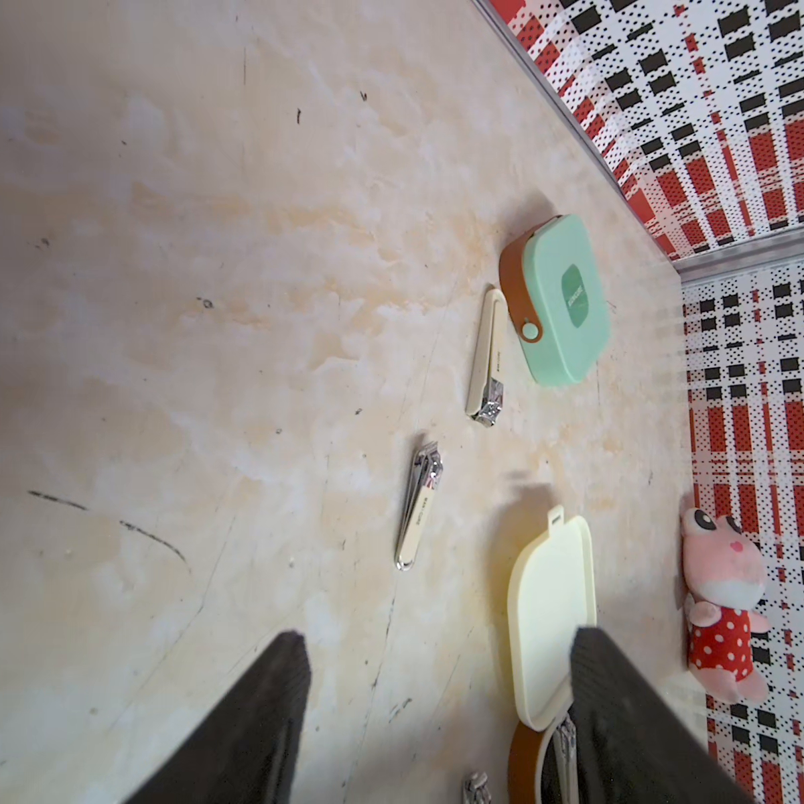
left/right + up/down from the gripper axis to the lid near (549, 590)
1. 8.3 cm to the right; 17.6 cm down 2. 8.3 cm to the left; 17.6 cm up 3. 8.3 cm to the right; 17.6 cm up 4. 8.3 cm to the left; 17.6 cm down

1

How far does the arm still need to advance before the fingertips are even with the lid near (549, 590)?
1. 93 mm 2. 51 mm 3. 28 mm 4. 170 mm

4

